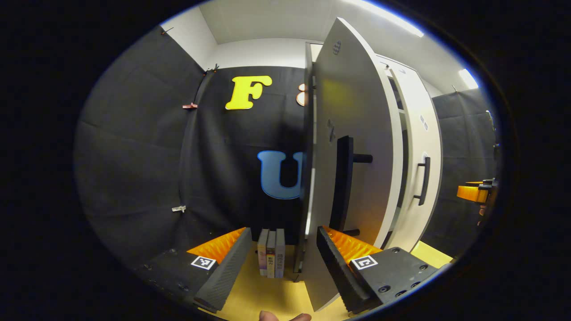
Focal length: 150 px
Q1. I need to know which of the point at <252, 198> and the point at <338, 234> is farther from the camera.
A1. The point at <252, 198>.

Q2. what is distance of the point at <265, 66> to the camera
Roughly is fine.
A2. Around 87 centimetres.

Q3. 20 centimetres: is the point at <329, 265> farther than that from the camera?
A3. No.

Q4. How far does the camera sit from the point at <262, 67>? Roughly is fine.
A4. Around 86 centimetres.

Q5. Along the viewing direction, how far away is the point at <254, 79>? Roughly is fine.
A5. Around 85 centimetres.

Q6. How far apart, point to point, are the point at <254, 79> and the point at <329, 265>? Roughly is fine.
A6. Around 112 centimetres.

